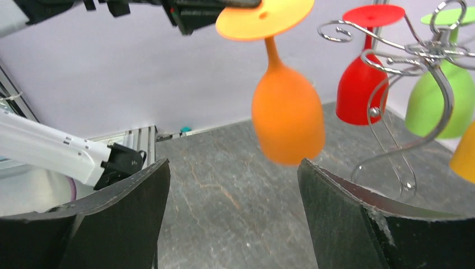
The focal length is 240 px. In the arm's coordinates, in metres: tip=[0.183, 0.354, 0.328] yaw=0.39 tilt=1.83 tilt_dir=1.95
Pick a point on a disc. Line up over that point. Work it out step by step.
Disc: pixel (371, 15)
Where the gripper would land: below the image
Offset right in the image ≈ 0.188 m
Offset up in the image ≈ 0.249 m
Image right, in the arm's axes = (cos(yaw), sin(yaw)) = (cos(0.39), sin(0.39)) = (0.925, 0.380)
Image up, in the arm's axes = (-sin(yaw), cos(yaw)) = (-0.380, 0.925)
Move = offset right × image right + offset up × image up = 0.188 × (0.925, 0.380) + 0.249 × (-0.380, 0.925) = (0.079, 0.302) m
Target = tip + move = (0.183, 0.354) + (0.079, 0.302) = (0.262, 0.656) m
Length of the move = √(0.079² + 0.302²) = 0.312 m
Lined up to begin with (within 0.02 m)? 0.312 ≥ 0.02, so no
